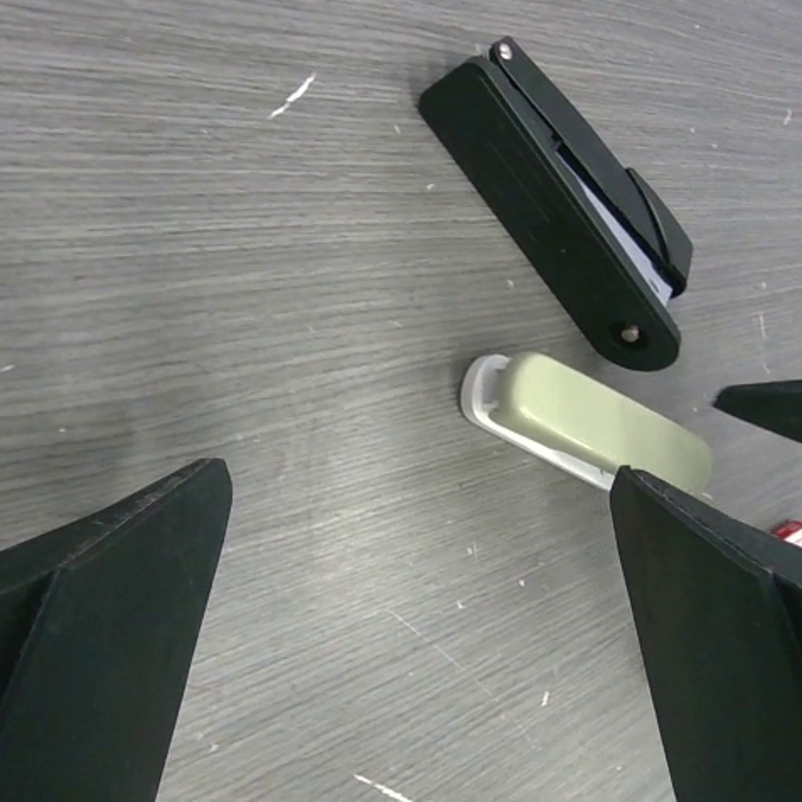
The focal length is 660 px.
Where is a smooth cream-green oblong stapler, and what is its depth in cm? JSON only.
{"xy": [526, 398], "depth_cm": 24.1}
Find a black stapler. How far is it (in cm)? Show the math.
Position in the image: (602, 238)
Endpoints: (469, 60), (679, 344)
Size in the image = sqrt((679 - 469)^2 + (344 - 60)^2) = 353 px
Actual size ≈ 14.4 cm
Depth = focal length * actual size / size in the image = 660 * 14.4 / 353 = 26.9 cm
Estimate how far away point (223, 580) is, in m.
0.215
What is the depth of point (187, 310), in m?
0.208
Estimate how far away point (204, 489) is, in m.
0.132
